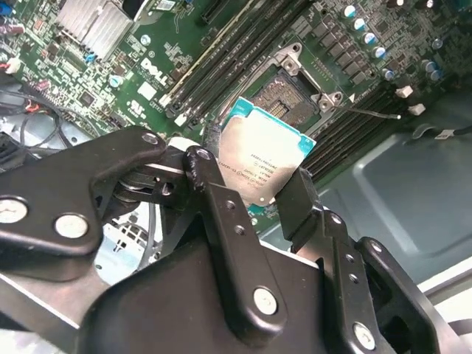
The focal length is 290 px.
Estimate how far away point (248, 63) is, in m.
0.246
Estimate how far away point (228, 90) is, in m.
0.258
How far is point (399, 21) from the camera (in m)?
0.229
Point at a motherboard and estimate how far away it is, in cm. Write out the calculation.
Position in the image: (338, 68)
Endpoints: (37, 91), (447, 91)
Size in pixels = 447 − 37 = 410 px
True size ≈ 36.6 cm
Depth = focal length × true size / size in pixels = 290 × 36.6 / 410 = 25.9 cm
